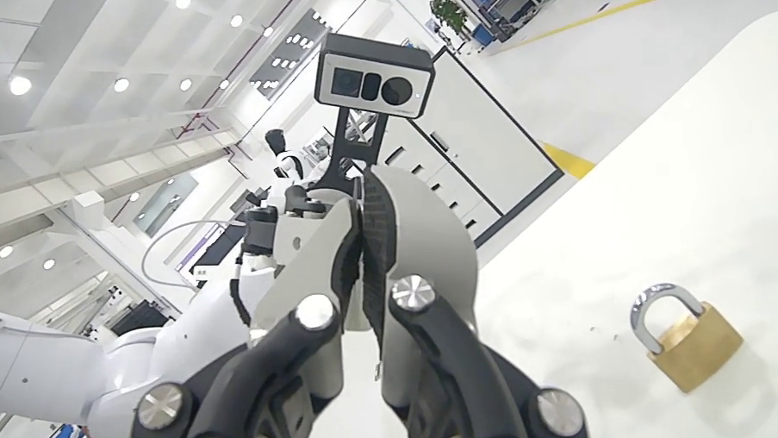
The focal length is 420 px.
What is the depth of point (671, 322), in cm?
26.2
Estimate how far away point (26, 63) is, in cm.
348.3
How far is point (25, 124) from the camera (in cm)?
396.0
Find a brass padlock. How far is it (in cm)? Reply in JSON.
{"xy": [700, 341], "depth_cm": 21.5}
